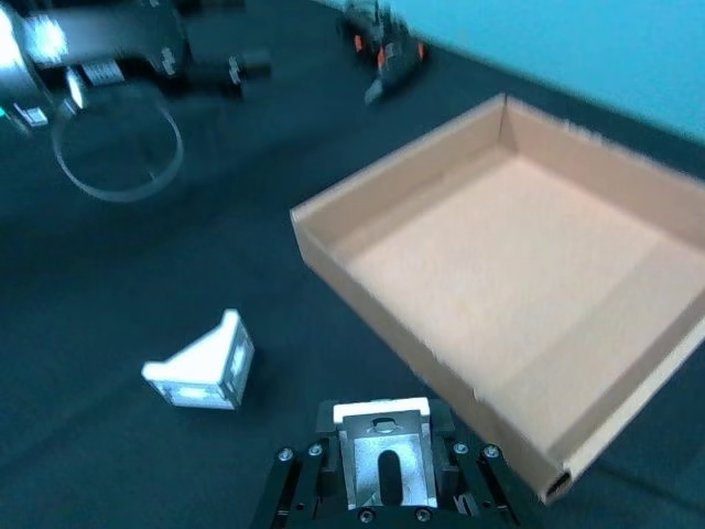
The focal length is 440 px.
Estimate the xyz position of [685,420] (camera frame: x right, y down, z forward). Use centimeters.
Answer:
(16.3, 7.6, 21.0)

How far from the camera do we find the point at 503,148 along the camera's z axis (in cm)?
36.0

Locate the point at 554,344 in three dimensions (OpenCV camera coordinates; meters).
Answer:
(0.113, 0.044, 0.240)

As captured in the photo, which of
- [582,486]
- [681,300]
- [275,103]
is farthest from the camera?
[275,103]

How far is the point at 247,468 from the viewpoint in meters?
0.211

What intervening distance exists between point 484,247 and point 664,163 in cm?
17.1

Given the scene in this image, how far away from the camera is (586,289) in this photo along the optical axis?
0.263 meters

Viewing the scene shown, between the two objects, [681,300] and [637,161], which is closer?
[681,300]

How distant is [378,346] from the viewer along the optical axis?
0.249 meters

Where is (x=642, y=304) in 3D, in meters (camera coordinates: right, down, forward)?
(0.171, 0.023, 0.253)

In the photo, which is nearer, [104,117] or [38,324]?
[38,324]

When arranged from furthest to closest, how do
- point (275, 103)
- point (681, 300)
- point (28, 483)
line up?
point (275, 103) > point (681, 300) > point (28, 483)

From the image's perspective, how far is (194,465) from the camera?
0.214m

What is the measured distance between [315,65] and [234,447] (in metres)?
0.421

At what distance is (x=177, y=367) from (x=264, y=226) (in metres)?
0.139

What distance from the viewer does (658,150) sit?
34.3cm

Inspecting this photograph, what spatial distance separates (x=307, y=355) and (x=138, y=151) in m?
0.277

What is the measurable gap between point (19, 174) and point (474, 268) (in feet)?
1.332

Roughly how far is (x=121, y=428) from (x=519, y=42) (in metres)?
0.497

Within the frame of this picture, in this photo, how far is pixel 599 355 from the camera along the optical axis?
0.767 feet

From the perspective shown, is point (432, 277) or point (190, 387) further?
point (432, 277)

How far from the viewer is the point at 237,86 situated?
0.295m

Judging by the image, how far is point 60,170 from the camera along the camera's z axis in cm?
39.2
